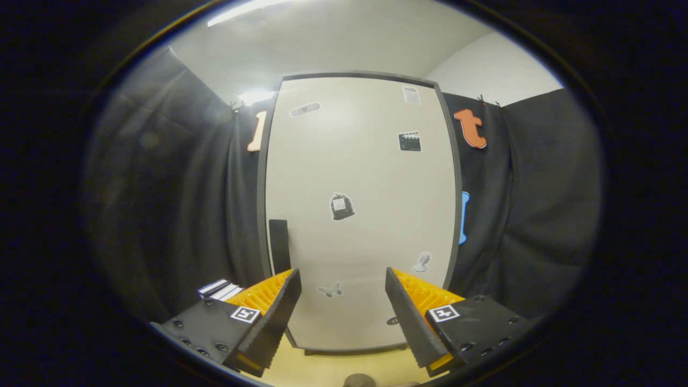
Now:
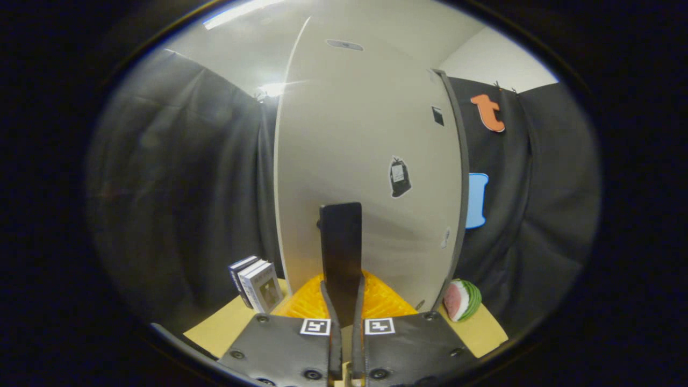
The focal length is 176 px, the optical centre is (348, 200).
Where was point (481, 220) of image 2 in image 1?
[463, 238]
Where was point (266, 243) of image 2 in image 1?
[236, 266]
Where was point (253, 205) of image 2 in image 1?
[221, 221]
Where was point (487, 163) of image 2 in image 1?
[468, 181]
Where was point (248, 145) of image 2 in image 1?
[218, 156]
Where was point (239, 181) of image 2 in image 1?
[207, 195]
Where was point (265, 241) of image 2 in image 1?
[235, 263]
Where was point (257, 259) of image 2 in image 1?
[227, 284]
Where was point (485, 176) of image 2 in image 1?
[466, 194]
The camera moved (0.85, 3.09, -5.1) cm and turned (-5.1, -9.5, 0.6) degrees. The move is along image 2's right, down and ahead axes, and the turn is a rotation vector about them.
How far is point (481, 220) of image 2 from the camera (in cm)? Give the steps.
Same point in image 1: (463, 238)
Lens distortion: too large to triangulate
Estimated depth ≈ 68.4 cm
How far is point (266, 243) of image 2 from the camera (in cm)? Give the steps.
Same point in image 1: (236, 266)
Lens distortion: too large to triangulate
Estimated depth ≈ 96.7 cm
